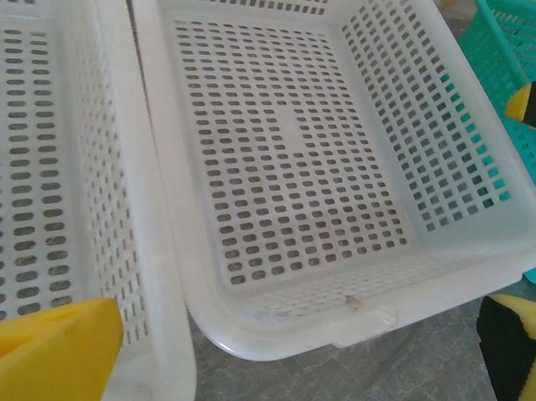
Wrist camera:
[request] What direction, left or right, puts the gripper in line with the white basket seen at 351,195?
1) left
2) right
[reply] 2)
[request] Tell me how much farther the gripper must advance to line up with the white basket seen at 351,195.
1) 223 mm
2) 157 mm
[reply] 1)
